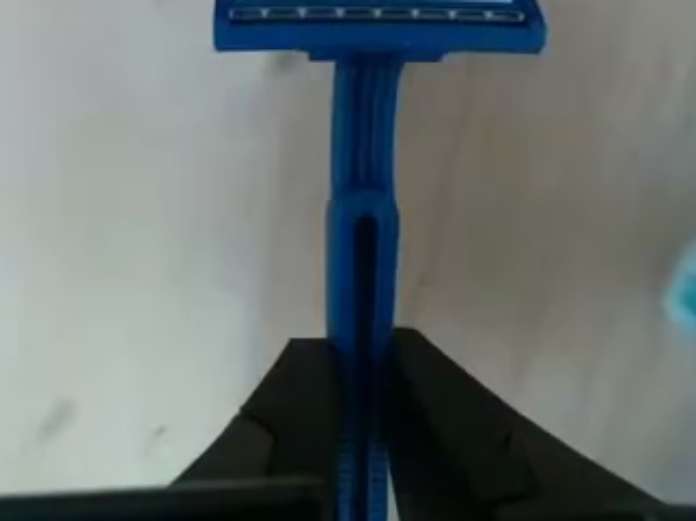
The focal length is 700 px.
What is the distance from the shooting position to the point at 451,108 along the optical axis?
0.114 metres

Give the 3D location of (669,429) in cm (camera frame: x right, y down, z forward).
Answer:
(5.5, 2.9, 12.6)

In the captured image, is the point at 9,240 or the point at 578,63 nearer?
the point at 578,63

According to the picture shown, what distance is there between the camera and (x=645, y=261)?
118 millimetres

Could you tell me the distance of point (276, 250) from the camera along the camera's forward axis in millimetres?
125

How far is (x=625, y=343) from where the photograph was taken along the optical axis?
0.122 metres

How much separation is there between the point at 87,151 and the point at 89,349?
0.040m

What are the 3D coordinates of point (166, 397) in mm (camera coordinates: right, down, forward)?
(-36, 27, 138)

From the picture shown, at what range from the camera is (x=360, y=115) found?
3.63 inches

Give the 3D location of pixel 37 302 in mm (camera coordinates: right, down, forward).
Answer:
(-62, 8, 136)

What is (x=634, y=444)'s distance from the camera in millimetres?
128

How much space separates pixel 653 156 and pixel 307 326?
0.212ft

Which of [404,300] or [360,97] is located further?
[404,300]

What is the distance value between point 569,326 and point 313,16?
0.070 metres

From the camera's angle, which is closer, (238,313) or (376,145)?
(376,145)

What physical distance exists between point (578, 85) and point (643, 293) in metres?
0.036

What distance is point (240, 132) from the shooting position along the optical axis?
120mm

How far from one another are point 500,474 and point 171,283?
82 millimetres

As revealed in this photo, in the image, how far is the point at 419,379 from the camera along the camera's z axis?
0.088 metres

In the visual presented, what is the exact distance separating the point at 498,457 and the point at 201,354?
78mm

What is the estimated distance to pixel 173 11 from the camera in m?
0.115
